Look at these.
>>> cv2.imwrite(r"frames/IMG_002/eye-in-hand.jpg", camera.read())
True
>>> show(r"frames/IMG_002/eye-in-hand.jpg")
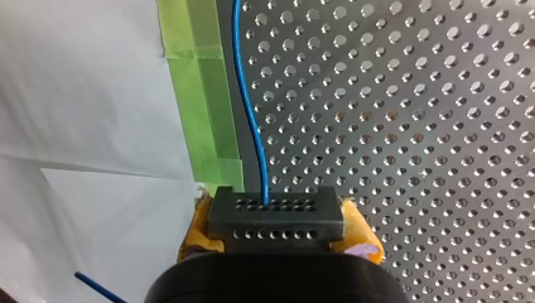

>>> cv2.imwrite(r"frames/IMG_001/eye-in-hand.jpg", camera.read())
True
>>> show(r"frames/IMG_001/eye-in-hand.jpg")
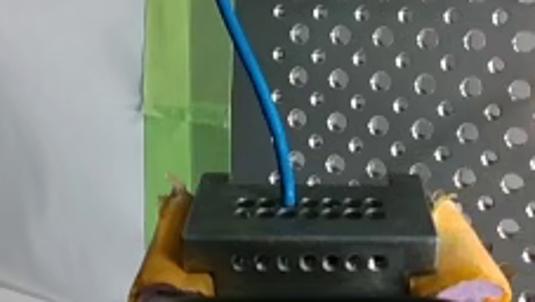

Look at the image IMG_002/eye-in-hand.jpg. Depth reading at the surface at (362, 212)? 35.2 centimetres.
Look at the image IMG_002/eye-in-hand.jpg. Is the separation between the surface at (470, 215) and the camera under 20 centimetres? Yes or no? No.
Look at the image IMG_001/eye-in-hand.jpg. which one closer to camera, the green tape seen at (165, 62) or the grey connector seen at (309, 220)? The grey connector.
